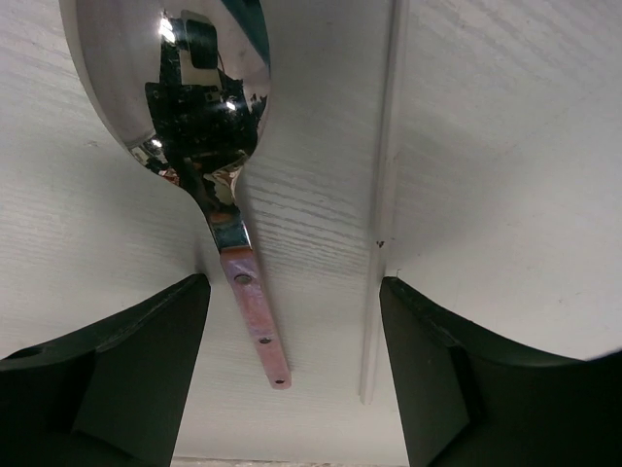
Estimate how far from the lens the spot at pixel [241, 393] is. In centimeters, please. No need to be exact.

Roughly 23 cm from the viewpoint.

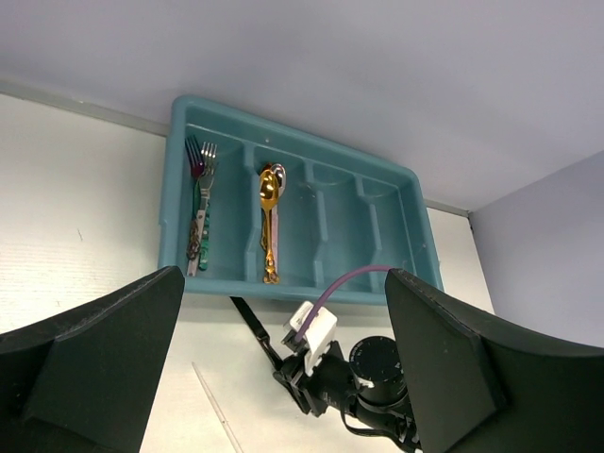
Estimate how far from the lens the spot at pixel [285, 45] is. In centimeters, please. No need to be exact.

Roughly 50 cm from the viewpoint.

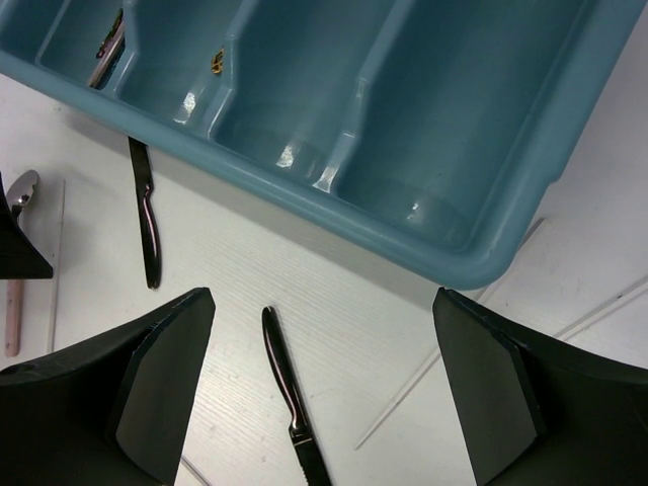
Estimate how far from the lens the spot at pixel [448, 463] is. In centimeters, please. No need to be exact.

Roughly 30 cm from the viewpoint.

